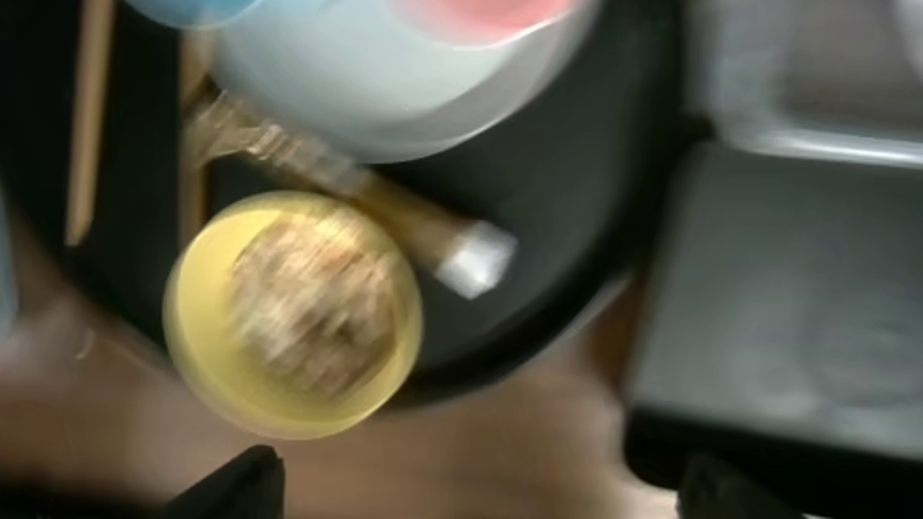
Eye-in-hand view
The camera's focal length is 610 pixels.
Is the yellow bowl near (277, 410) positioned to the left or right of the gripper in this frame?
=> Left
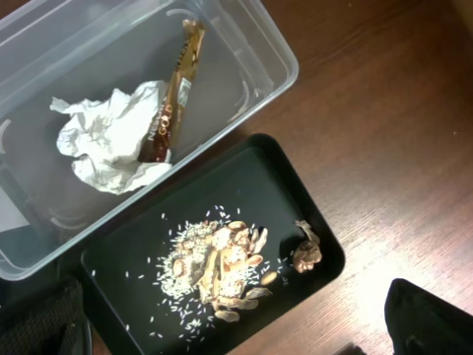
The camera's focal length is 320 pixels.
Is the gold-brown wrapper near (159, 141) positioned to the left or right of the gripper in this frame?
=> Left
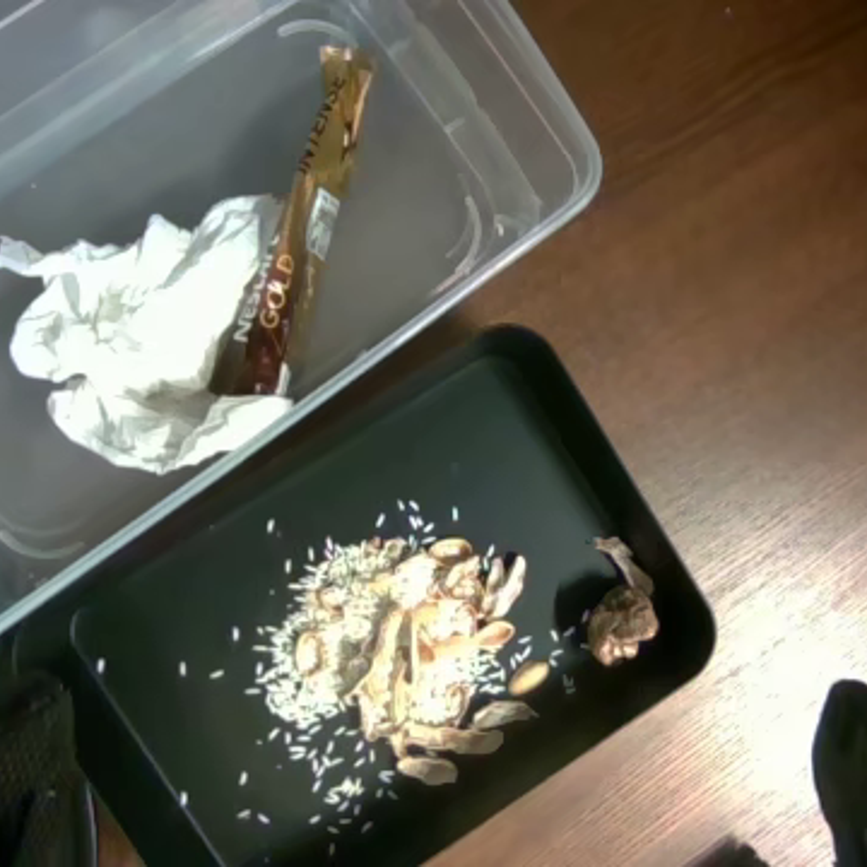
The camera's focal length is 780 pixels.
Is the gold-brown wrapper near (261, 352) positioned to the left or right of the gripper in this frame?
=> Left
